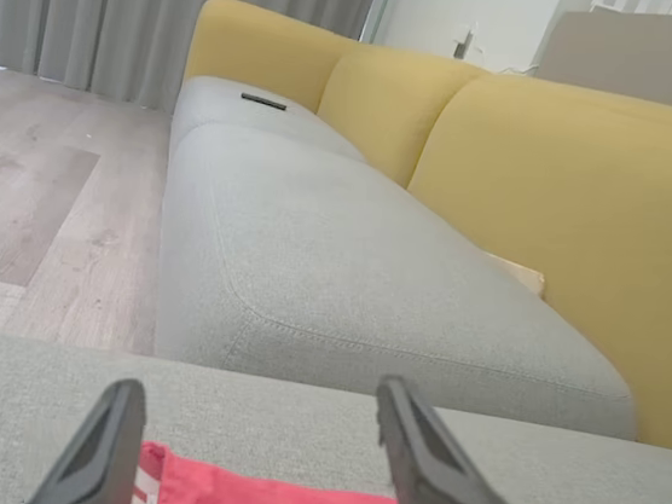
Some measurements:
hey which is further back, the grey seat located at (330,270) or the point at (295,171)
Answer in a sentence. Of the two, the grey seat located at (330,270) and the point at (295,171), the farther is the point at (295,171).
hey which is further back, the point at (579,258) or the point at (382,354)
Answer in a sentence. Of the two, the point at (579,258) and the point at (382,354), the farther is the point at (579,258).
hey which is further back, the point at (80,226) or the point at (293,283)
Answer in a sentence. Of the two, the point at (80,226) and the point at (293,283), the farther is the point at (80,226).
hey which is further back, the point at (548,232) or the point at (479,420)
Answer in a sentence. Of the two, the point at (548,232) and the point at (479,420), the farther is the point at (548,232).
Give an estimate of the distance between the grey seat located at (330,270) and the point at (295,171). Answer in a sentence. Going straight from the grey seat located at (330,270) to the point at (295,171) covers 45.7 cm.
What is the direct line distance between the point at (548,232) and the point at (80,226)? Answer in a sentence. Going straight from the point at (548,232) to the point at (80,226) covers 111.3 cm.
